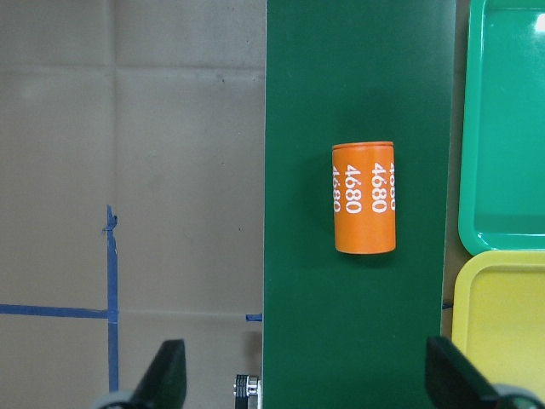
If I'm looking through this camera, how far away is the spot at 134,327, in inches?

16.1 in

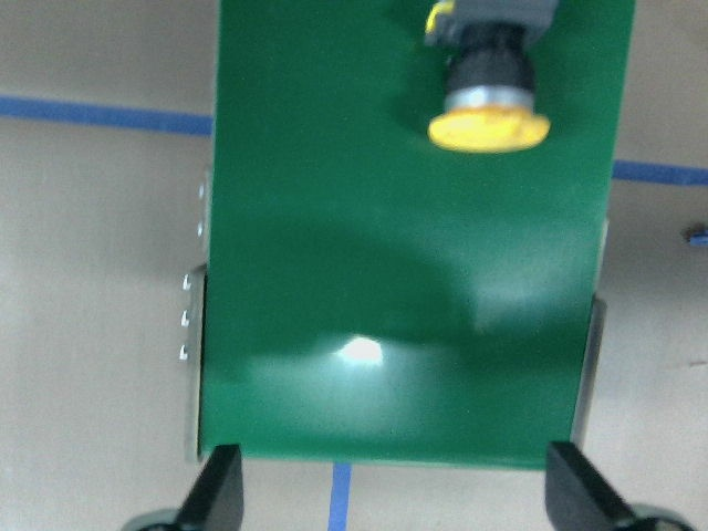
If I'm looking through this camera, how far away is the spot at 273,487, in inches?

11.1 in

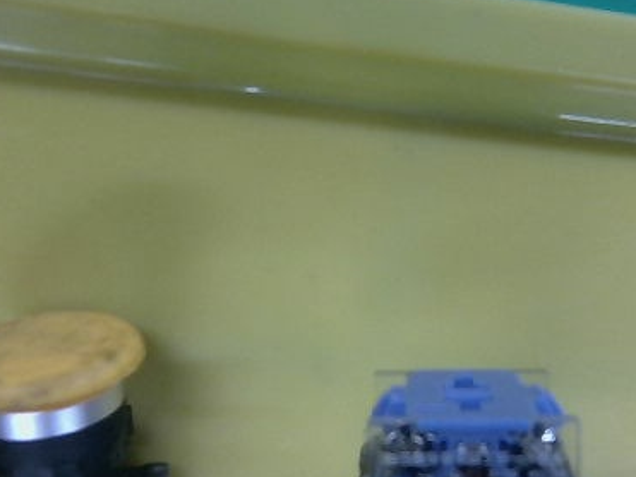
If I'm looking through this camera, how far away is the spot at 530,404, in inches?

5.8 in

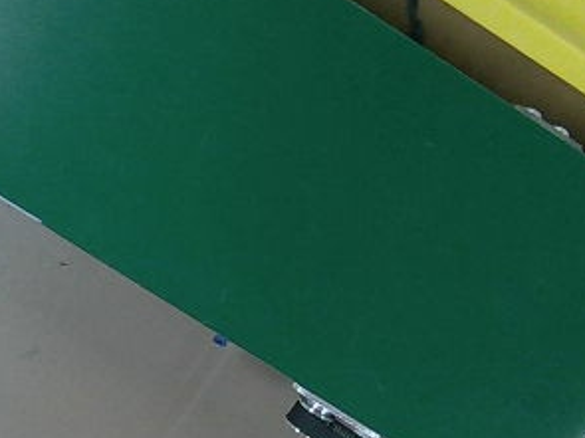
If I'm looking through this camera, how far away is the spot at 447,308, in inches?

16.3 in

